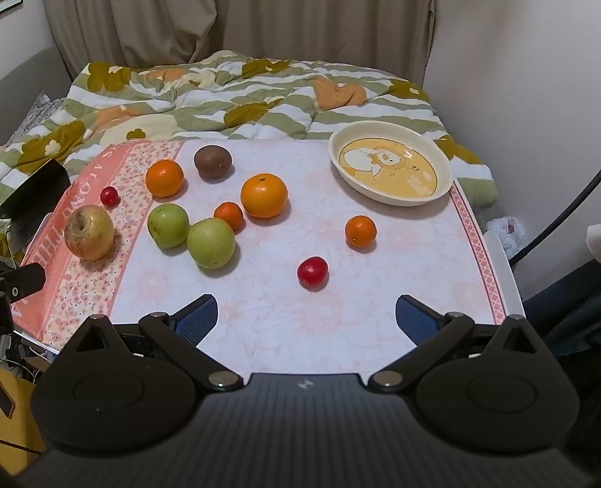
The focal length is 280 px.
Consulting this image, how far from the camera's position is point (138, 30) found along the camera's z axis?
0.96 meters

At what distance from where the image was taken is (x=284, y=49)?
1288mm

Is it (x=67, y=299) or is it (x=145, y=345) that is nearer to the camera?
(x=145, y=345)

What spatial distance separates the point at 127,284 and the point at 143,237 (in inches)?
2.74

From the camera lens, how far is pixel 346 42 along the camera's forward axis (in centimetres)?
124.7

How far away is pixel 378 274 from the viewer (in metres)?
0.31

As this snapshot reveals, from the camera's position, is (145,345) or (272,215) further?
(272,215)

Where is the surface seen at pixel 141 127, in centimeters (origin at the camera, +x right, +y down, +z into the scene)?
(-53.0, -34.3, 75.6)

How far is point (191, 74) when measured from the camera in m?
1.02

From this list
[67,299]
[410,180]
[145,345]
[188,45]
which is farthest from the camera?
[188,45]

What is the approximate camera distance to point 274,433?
4.0cm

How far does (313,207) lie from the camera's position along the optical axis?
1.220 feet

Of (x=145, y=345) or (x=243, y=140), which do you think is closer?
(x=145, y=345)

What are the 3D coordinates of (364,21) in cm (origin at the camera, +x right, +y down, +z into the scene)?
(31.5, -110.4, 113.4)

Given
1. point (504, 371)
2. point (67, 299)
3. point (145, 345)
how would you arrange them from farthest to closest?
point (67, 299) → point (145, 345) → point (504, 371)

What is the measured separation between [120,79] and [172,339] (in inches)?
49.92

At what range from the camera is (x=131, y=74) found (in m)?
0.88

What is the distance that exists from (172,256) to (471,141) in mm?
1105

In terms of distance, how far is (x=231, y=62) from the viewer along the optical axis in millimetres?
1106

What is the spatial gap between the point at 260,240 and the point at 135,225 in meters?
0.18

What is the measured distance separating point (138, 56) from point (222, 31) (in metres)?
0.47

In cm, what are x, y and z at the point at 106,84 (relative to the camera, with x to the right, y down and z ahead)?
(-83.5, -62.8, 83.9)
